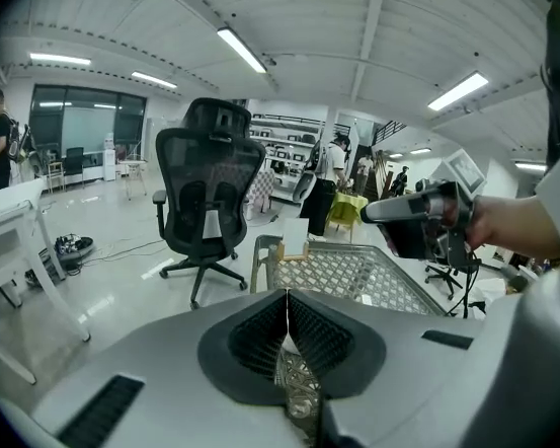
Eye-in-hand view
[INFO] the surface at 161,150 camera depth (meters): 0.511
[INFO] closer one (the surface at 246,136, the surface at 233,275): surface at 246,136
[INFO] measured depth of the surface at 301,153 (meters): 3.341
[INFO] the surface at 250,81 depth (from camera) (meters): 2.869
